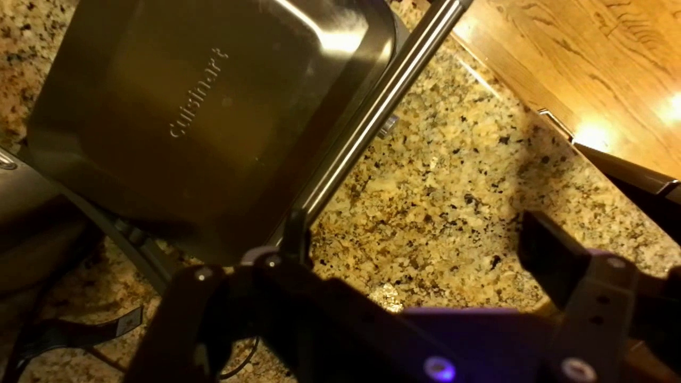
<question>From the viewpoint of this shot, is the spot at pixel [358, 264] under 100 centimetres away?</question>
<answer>yes</answer>
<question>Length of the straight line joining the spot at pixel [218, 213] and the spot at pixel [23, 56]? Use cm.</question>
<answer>31.4 centimetres</answer>
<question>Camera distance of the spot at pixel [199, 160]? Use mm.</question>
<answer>351 millimetres</answer>
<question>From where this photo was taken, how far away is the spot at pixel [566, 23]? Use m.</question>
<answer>1.270 metres</answer>
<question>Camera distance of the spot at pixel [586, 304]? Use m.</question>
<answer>0.092 metres</answer>
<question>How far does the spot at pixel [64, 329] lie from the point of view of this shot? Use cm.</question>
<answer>43.0 centimetres</answer>
